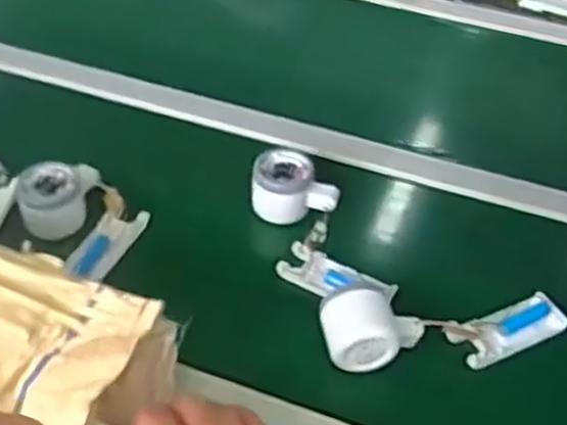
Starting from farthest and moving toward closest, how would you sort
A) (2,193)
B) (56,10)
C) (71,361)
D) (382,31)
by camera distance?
(56,10) > (382,31) > (2,193) > (71,361)

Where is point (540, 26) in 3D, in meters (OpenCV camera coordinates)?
(0.370, -0.268, 1.154)

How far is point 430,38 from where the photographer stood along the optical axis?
5.679ft

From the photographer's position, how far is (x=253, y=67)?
193.5 cm

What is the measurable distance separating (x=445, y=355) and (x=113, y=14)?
1590 millimetres

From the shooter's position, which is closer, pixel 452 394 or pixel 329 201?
pixel 452 394

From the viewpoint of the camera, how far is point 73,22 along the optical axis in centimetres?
202.5

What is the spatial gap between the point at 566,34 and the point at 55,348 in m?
0.901

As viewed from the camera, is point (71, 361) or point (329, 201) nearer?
point (71, 361)

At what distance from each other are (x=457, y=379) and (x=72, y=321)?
331 mm

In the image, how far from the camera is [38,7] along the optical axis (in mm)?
1997

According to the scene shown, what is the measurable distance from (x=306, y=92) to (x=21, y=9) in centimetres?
76.9

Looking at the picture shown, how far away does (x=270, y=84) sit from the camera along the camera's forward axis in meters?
1.895

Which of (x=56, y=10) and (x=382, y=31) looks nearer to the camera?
(x=382, y=31)

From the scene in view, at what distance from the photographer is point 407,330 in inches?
26.32

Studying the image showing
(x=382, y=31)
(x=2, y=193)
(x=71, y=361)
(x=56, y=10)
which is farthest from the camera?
(x=56, y=10)

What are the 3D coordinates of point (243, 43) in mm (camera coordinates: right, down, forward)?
(-96, -408, 1911)

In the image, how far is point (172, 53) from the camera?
2.091 meters

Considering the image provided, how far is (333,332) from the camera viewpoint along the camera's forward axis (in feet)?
2.146

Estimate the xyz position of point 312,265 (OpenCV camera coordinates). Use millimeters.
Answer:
(27, 49, 747)

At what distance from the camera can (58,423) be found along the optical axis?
1.756 feet

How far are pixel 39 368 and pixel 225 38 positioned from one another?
58.26 inches

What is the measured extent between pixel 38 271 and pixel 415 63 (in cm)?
140.3
